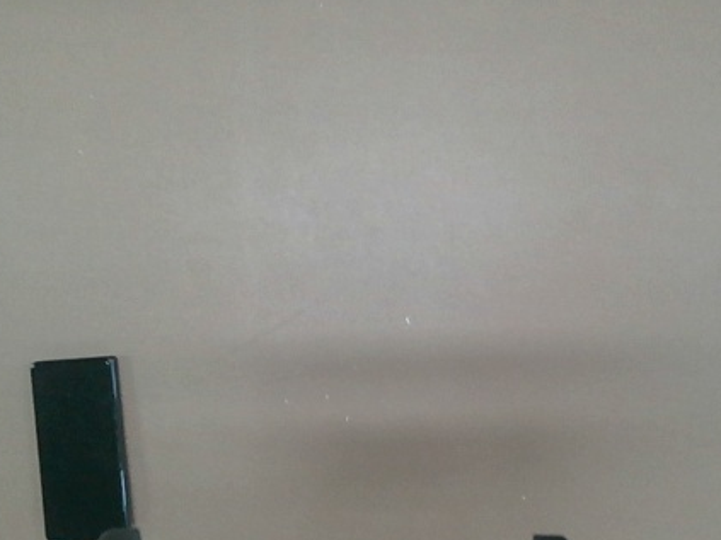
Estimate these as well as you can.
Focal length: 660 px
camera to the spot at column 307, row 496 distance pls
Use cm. about 55.7 cm
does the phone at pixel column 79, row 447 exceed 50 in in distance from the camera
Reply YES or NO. NO
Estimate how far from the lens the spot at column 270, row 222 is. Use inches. about 21.9 in
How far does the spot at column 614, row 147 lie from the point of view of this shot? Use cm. about 54.1 cm
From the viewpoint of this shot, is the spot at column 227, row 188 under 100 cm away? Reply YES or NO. YES
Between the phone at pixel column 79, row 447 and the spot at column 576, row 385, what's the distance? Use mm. about 424 mm
